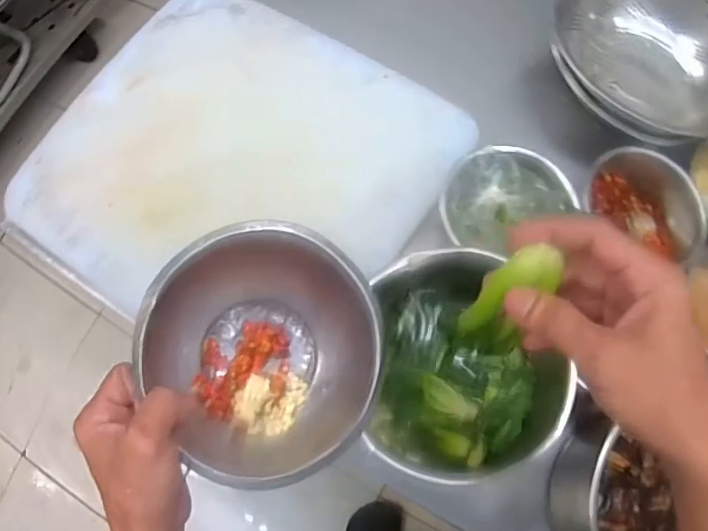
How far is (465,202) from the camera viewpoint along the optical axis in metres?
0.50

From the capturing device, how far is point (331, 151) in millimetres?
577

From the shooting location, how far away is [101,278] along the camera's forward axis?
54.7cm

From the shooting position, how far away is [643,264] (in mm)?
261

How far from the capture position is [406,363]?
0.51 m

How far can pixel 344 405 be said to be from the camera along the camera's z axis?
1.267 feet

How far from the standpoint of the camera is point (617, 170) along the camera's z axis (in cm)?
57.0

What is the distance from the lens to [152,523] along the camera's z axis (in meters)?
0.31

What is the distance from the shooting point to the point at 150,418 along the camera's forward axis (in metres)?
0.31
